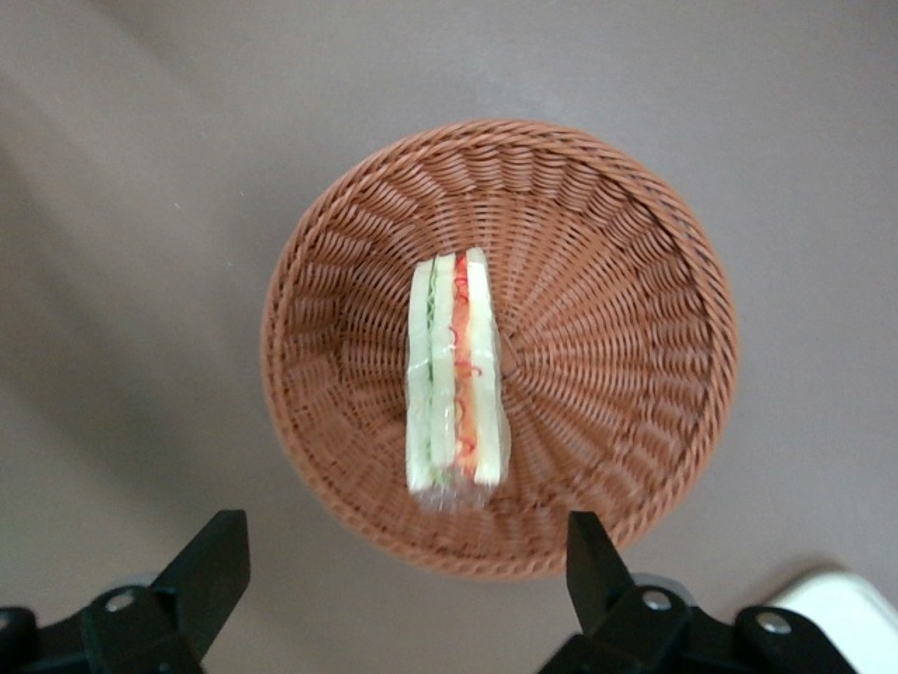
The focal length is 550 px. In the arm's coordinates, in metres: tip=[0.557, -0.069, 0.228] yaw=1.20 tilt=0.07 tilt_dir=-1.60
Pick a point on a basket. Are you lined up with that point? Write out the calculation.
Basket: at (612, 301)
Spot straight below the gripper: (445, 396)
Error right in the image ≈ 0.105 m
Error up in the image ≈ 0.041 m
Image right, in the arm's axes = (cos(yaw), sin(yaw)) = (cos(1.20), sin(1.20)) = (0.362, 0.932)
Image up, in the arm's axes = (-sin(yaw), cos(yaw)) = (-0.932, 0.362)
Move = error right × image right + error up × image up = 0.105 × (0.362, 0.932) + 0.041 × (-0.932, 0.362) = (0.000, 0.113) m
Target = tip + move = (0.557, -0.069) + (0.000, 0.113) = (0.557, 0.044) m
Length of the move = √(0.000² + 0.113²) = 0.113 m
Lined up (within 0.02 m)? 0.113 ≥ 0.02, so no
